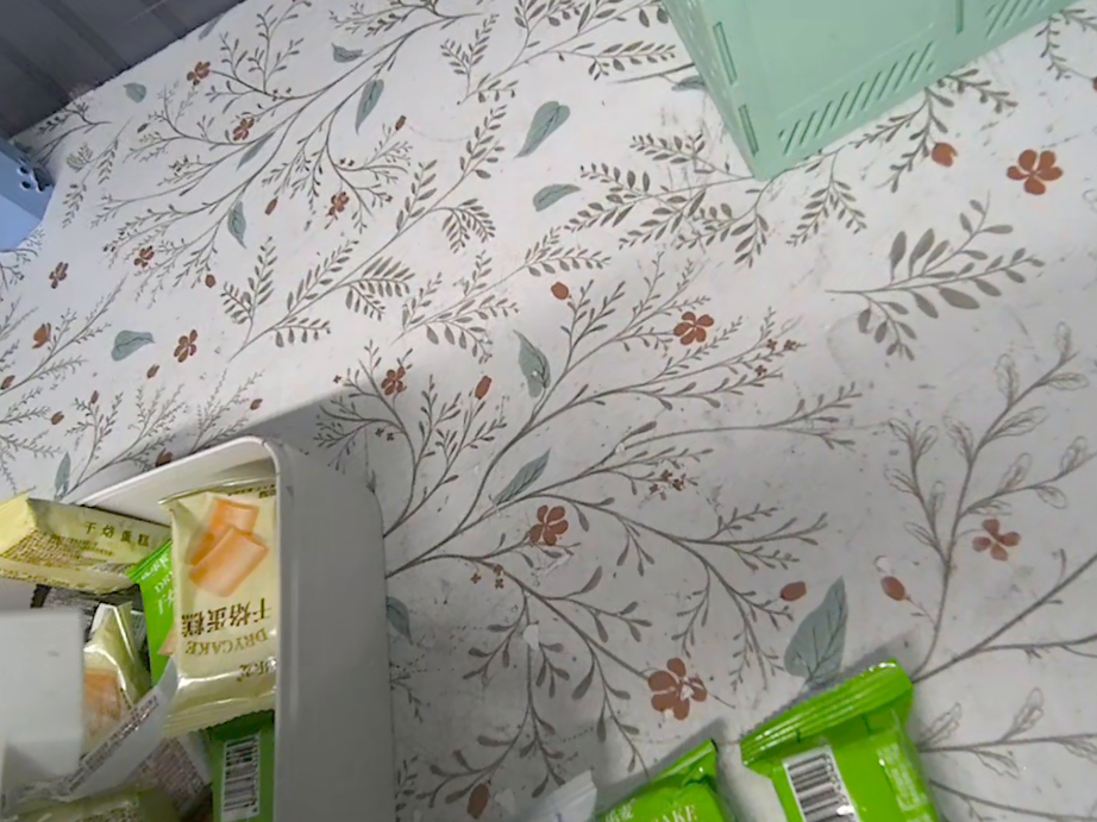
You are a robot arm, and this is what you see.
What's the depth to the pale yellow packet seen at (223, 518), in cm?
The camera is 29cm from the pale yellow packet seen at (223, 518).
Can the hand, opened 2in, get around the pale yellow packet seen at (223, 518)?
Yes
